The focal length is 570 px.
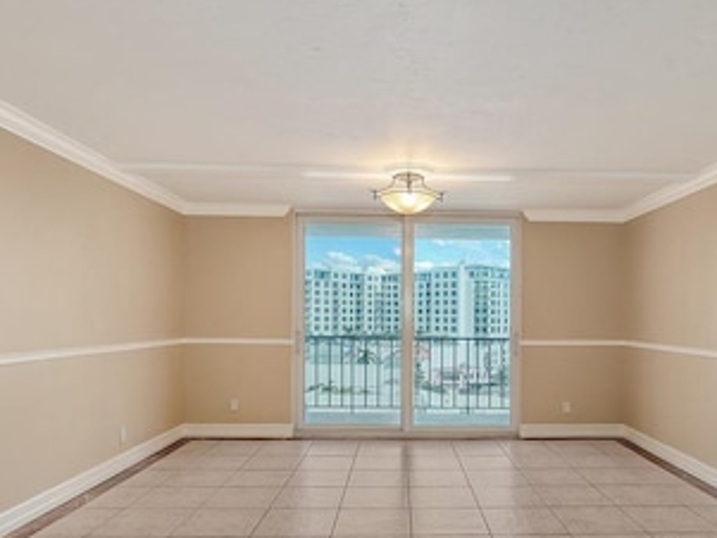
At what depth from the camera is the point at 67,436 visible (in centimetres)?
399

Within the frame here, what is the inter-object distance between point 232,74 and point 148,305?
2.98 meters

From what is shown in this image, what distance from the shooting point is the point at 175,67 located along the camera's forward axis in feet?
9.07

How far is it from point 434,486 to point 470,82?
2862 mm

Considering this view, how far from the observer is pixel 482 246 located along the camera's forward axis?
20.2 ft

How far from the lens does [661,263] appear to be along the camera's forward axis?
4.96 m

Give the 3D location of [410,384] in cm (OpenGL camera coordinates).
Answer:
(58, -122, -584)

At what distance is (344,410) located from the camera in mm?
6621

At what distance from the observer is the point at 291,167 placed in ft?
14.5

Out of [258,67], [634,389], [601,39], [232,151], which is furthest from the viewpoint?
[634,389]

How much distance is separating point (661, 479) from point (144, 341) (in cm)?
443

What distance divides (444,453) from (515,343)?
1438 mm

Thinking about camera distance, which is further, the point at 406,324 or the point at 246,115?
the point at 406,324

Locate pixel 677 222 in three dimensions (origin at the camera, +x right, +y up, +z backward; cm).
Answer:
(278, 39, -469)

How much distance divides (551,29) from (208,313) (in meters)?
4.63

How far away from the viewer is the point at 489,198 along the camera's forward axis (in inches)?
210

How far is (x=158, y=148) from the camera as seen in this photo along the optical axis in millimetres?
4099

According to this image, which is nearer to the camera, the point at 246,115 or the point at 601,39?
the point at 601,39

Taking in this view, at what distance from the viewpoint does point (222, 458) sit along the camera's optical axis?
507 cm

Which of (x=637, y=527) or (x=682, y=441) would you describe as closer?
(x=637, y=527)

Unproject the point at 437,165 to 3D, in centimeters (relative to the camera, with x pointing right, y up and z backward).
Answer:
(61, 75, -424)

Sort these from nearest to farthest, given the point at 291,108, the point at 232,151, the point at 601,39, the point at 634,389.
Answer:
the point at 601,39, the point at 291,108, the point at 232,151, the point at 634,389

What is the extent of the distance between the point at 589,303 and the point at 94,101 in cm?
479
